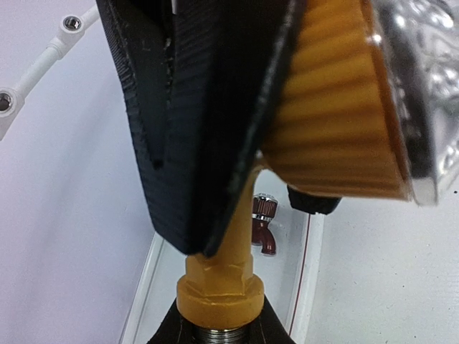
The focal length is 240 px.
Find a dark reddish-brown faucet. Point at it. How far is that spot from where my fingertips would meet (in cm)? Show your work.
Where the fingertips would meet: at (224, 291), depth ≈ 9.4 cm
Dark reddish-brown faucet: at (265, 203), depth ≈ 33.4 cm
Forward = object depth − fingertip depth = 33.4 − 9.4 = 24.0 cm
Right of the fingertips ≈ 5.9 cm
Down from the fingertips ≈ -0.1 cm
Total distance = √(forward² + right² + down²) = √(24.0² + 5.9² + (-0.1)²) = 24.7 cm
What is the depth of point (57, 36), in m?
0.254
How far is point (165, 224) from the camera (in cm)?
4.6
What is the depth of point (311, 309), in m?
0.236
